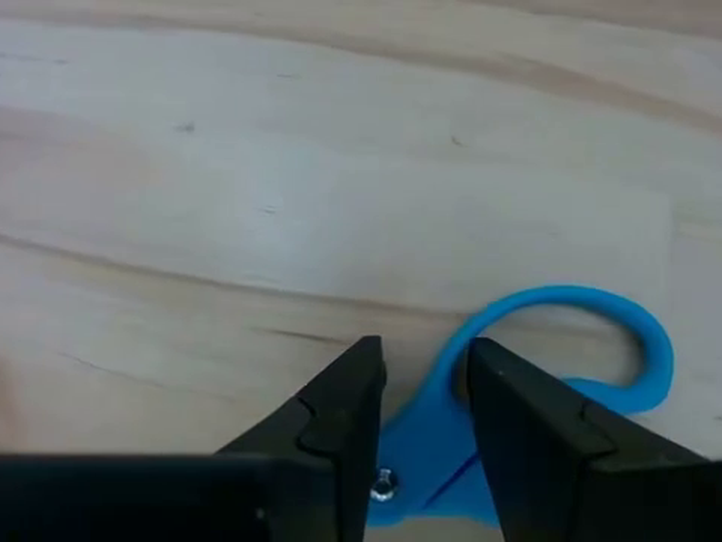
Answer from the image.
distance gripper fingertips→the blue-handled scissors?
=> 0.8 inches
